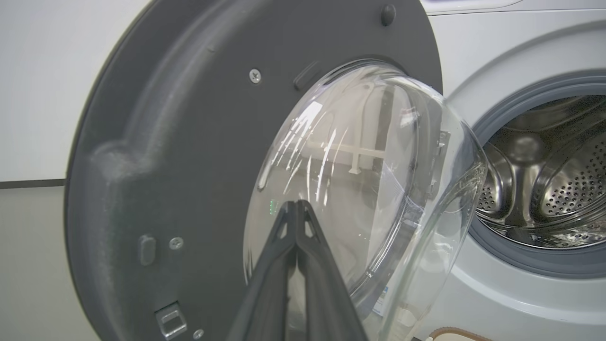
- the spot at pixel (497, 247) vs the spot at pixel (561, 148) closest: the spot at pixel (497, 247)
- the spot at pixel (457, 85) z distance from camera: 36.0 centimetres
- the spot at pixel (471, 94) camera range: 36.5 centimetres
